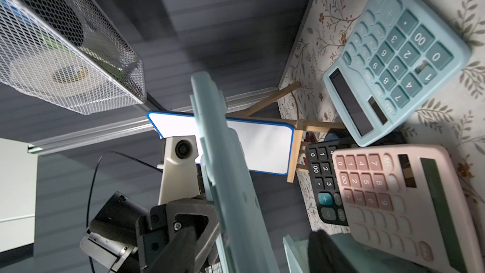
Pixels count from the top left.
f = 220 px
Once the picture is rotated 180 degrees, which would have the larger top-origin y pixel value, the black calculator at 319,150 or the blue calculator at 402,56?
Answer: The blue calculator
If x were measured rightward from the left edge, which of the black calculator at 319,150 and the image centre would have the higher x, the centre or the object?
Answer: The object
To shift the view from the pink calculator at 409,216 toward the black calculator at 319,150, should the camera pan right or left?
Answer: Left
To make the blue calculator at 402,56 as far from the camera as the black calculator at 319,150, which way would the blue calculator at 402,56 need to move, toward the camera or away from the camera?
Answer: Away from the camera
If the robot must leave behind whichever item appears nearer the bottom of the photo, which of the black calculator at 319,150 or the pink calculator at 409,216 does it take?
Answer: The black calculator
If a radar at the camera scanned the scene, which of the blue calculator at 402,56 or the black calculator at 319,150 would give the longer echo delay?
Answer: The black calculator
